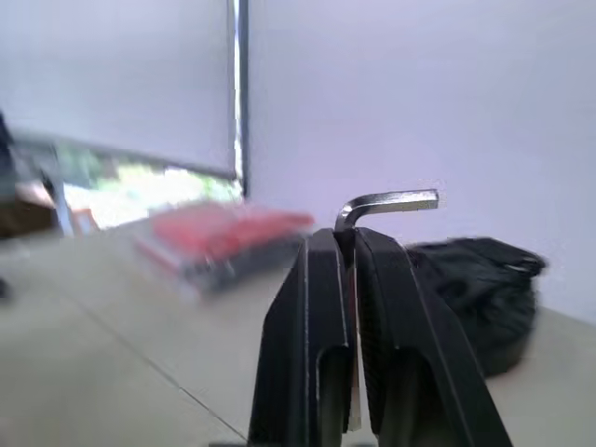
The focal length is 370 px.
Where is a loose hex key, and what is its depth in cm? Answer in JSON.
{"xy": [386, 205], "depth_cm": 9.6}
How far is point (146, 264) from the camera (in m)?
0.56
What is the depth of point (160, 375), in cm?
36.4
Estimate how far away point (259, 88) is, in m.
0.81
